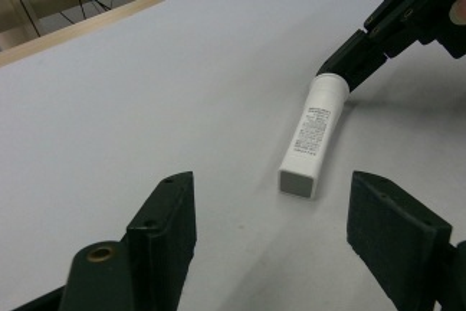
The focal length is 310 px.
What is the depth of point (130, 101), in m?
0.243
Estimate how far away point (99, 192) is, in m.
0.180
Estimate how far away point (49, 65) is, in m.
0.292
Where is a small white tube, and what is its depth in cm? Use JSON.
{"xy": [328, 92], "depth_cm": 19.8}
